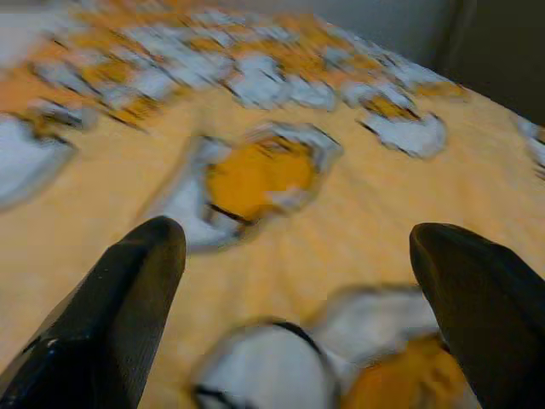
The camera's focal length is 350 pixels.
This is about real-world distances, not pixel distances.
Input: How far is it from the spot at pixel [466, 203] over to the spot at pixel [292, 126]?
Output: 217 mm
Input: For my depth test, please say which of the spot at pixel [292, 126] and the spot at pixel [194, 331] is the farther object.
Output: The spot at pixel [292, 126]
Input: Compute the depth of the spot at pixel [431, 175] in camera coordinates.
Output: 393 mm
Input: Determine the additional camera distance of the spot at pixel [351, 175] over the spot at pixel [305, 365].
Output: 134 mm
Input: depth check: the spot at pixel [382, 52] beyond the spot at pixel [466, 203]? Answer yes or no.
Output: Yes
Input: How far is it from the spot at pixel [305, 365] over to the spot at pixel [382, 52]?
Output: 800 mm
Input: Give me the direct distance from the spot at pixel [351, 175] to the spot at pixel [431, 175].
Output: 99 mm
